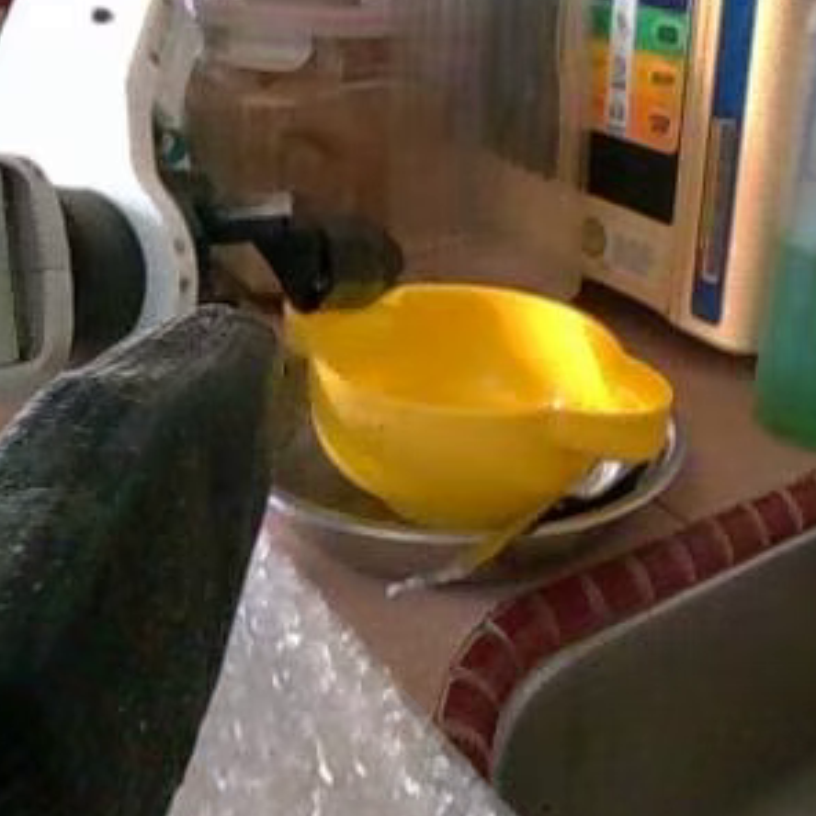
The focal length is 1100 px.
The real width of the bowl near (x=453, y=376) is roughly 0.110 m.
